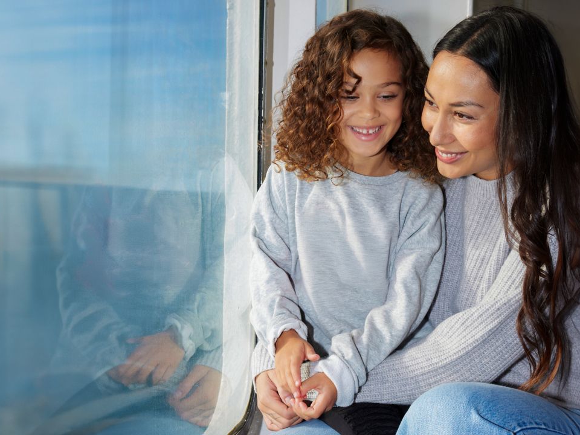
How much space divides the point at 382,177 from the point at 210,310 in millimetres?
386

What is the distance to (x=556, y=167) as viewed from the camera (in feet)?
2.89

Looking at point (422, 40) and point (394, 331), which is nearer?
point (394, 331)

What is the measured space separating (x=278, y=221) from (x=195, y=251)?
151mm

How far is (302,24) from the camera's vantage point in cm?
129

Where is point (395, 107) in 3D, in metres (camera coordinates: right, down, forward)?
(0.18, -0.19, 1.04)

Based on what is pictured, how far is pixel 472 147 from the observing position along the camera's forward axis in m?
0.91

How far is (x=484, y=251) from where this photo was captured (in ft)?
3.26

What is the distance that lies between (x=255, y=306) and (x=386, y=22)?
1.76 ft

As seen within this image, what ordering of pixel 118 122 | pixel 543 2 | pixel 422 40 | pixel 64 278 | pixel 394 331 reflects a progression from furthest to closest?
1. pixel 543 2
2. pixel 422 40
3. pixel 394 331
4. pixel 118 122
5. pixel 64 278

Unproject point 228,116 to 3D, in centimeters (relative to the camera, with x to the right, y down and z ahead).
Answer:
(-11, -19, 113)

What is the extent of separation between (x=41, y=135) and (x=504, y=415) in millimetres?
578

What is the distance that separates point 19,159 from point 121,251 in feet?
0.80

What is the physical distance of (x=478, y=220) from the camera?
1.02m

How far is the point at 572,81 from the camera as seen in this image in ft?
7.06

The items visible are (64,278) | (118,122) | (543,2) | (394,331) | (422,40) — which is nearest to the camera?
(64,278)

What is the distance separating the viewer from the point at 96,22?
2.35 ft

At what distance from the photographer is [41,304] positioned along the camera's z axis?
62 centimetres

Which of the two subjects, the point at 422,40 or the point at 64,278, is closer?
the point at 64,278

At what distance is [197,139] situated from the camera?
1.02 m

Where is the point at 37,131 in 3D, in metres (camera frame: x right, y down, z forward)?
(-0.25, -0.08, 0.61)

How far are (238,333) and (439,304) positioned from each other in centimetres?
40

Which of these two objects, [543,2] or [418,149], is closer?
[418,149]
